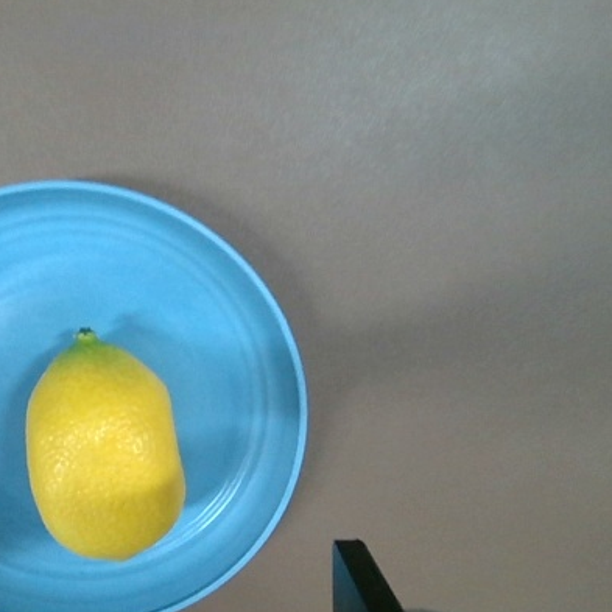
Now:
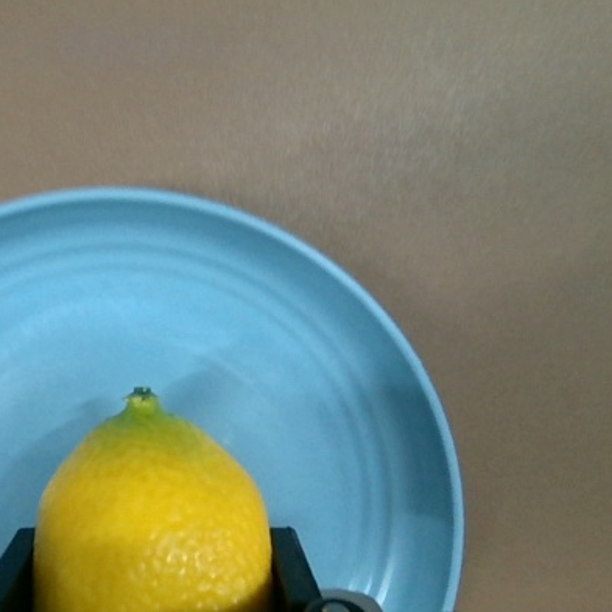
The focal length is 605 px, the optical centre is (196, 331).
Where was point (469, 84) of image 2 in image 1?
[359, 118]
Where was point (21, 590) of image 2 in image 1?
on the gripper
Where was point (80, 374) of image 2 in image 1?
[55, 305]
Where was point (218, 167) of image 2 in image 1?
[167, 165]
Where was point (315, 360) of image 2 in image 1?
[219, 311]
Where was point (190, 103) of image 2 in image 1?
[150, 116]
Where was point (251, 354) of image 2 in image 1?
[175, 302]
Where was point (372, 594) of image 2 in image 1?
[245, 474]
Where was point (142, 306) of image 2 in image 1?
[101, 261]
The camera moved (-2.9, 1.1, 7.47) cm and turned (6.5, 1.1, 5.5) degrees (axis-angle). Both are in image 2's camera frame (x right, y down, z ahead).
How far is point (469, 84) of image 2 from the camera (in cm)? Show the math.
Same point in image 1: (359, 118)
Lens distortion: small
With the camera's turn undone = (359, 118) rotated by (-6.5, -1.1, -5.5) degrees = (324, 180)
Disparity in x = 324 − 469 = -145 px
Pixels from centre = 324 − 196 = 128 px
Depth = (focal length × move right − pixels from centre × move ahead) ÷ disparity = (605 × (-2.9) − 128 × 7.47) ÷ (-145) = (-1754.5 − 956.16) ÷ (-145) = -2710.66 ÷ (-145) = 18.7 cm
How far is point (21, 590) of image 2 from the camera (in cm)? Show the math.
Same point in image 1: it moves with the camera, so can't triangulate
Depth ≈ 13.1 cm
